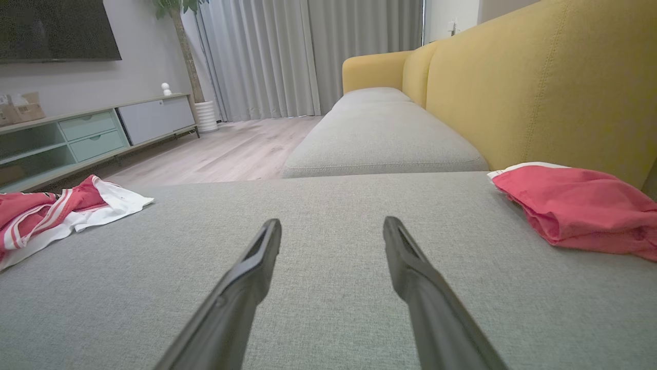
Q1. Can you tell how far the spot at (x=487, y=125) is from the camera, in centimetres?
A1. 67.7

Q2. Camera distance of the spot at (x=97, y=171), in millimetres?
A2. 2101

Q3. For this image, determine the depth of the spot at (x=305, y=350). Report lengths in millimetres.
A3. 193

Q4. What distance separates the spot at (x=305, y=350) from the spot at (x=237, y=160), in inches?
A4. 78.7

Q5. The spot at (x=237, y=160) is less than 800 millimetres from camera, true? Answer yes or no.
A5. no

